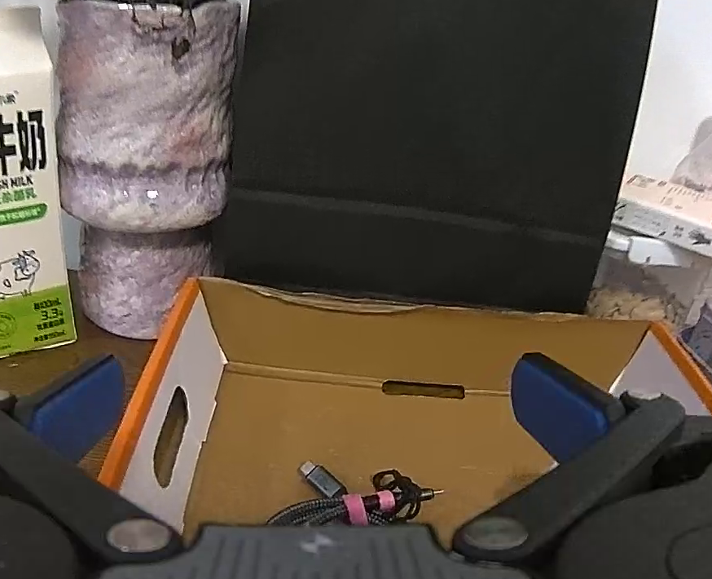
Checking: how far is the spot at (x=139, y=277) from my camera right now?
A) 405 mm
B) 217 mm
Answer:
A)
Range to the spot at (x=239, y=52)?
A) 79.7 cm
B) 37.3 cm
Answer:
B)
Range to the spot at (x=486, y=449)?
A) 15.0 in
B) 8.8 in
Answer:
A)
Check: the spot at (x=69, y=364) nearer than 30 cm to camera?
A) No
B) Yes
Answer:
A)
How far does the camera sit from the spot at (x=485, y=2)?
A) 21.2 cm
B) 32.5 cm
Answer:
B)
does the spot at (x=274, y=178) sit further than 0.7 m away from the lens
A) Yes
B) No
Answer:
B)
